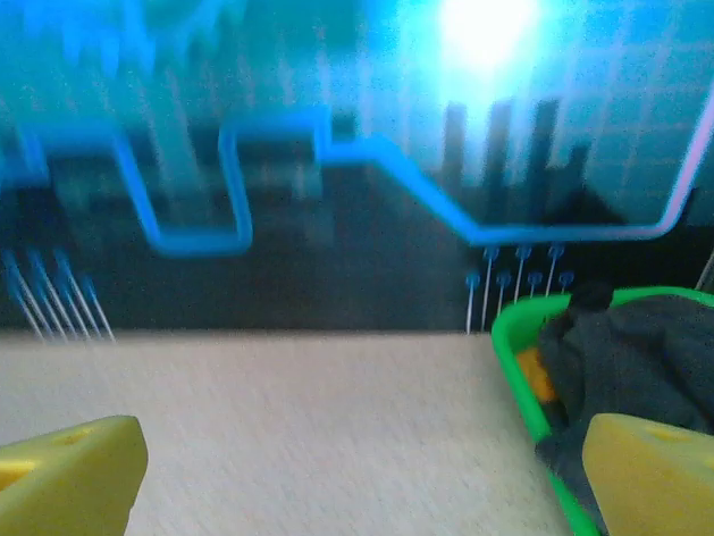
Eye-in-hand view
Report the depth value at the spot at <186, 495>. I need it in cm. 43.0
Give me the range from the camera to the green basket located at <511, 334>. I need it in cm. 46.1
